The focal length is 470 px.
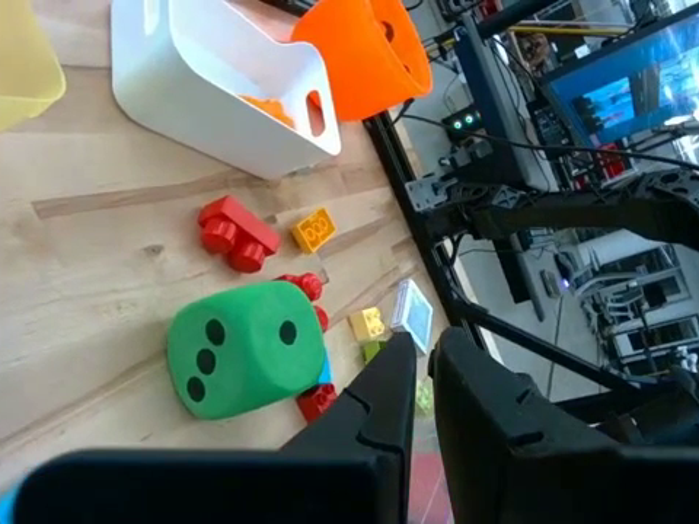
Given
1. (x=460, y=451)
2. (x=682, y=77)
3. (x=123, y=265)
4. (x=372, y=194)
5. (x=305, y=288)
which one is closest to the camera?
(x=460, y=451)

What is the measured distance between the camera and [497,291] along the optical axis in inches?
46.57

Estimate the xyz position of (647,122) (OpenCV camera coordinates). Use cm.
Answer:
(82.9, -38.7, 125.7)

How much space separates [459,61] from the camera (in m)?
1.202

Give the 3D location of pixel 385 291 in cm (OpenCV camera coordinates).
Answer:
(4.8, 4.0, 62.6)

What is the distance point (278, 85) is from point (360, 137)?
9.48 inches

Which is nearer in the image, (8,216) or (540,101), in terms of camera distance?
(8,216)

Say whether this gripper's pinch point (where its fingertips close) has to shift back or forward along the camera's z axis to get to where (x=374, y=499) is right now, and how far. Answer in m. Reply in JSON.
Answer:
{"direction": "back", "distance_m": 0.072}

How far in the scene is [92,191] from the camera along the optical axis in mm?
329

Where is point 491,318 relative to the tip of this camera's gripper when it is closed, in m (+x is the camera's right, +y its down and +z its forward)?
(0.213, 0.070, 0.639)

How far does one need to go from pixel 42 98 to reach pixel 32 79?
0.017 meters

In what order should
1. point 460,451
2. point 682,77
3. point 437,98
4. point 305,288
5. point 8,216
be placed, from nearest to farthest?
point 460,451 → point 8,216 → point 305,288 → point 682,77 → point 437,98

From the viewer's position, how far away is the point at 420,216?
2.516 ft

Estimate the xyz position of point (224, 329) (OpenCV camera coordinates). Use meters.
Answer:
(-0.077, 0.042, 0.298)

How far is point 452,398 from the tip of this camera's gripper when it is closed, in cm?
2.7

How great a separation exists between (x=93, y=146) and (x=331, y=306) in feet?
0.883

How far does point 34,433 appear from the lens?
0.253 m

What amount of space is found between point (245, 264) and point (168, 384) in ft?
0.388

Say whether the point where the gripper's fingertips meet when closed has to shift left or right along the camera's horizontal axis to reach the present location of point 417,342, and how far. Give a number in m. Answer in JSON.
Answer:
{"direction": "right", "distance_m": 0.072}

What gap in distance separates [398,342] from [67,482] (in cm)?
7.0

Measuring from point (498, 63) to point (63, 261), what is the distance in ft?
4.032

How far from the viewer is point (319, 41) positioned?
0.569 metres

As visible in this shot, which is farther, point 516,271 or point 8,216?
point 516,271

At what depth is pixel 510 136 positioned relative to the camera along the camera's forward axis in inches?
43.83

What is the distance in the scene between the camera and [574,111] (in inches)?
44.38

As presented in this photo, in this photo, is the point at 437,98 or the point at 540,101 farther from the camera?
the point at 437,98

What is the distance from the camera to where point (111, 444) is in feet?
0.922
